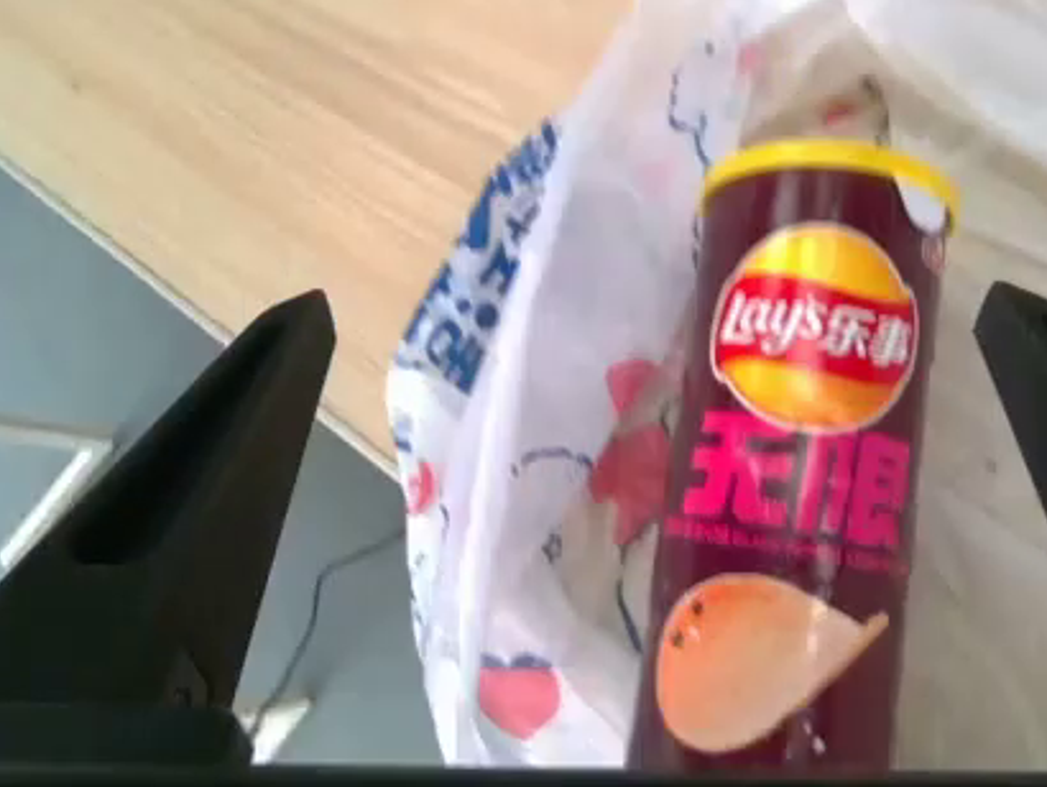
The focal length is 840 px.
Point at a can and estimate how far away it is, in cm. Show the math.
Position in the image: (787, 530)
Endpoints: (673, 445), (914, 474)
Apparent span = sqrt((914 - 673)^2 + (474 - 445)^2) = 243 px
True span ≈ 5.6 cm
Distance = focal length * true span / apparent span = 840 * 5.6 / 243 = 19.4 cm
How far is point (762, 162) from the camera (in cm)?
21.2
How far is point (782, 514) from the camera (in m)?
0.185
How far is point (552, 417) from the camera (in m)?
0.228
